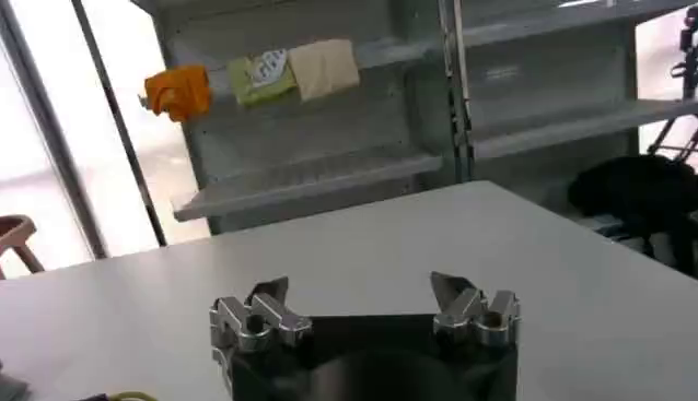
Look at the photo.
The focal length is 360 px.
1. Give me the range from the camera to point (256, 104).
around 1119 mm
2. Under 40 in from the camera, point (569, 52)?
no
